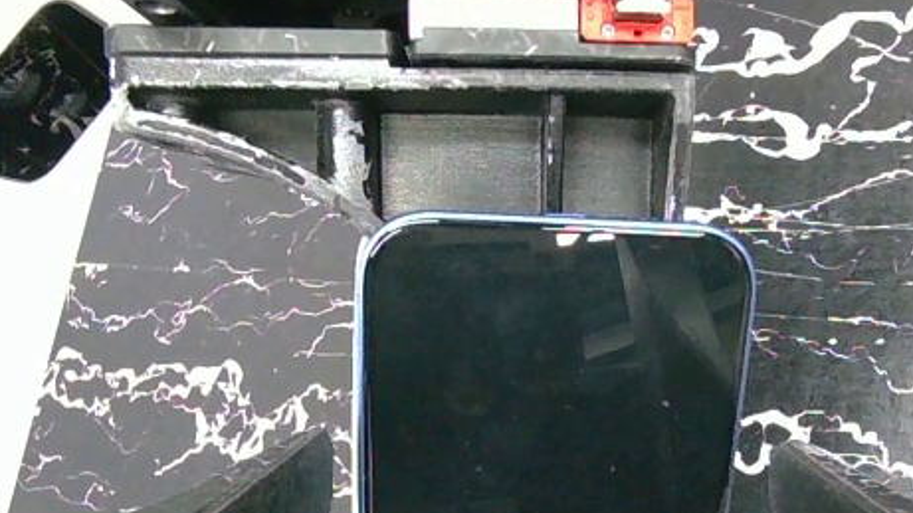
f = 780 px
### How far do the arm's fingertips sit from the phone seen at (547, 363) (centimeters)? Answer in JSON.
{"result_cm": 2}

